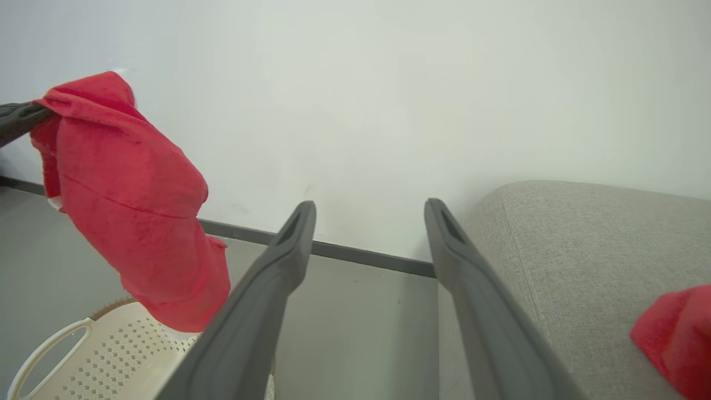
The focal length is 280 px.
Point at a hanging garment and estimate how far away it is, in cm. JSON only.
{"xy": [134, 206], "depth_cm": 21.5}
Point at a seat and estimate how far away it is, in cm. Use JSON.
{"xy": [584, 233], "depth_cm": 25.1}
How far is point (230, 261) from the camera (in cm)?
62.5
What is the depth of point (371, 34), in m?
0.344
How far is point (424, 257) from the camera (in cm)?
56.9
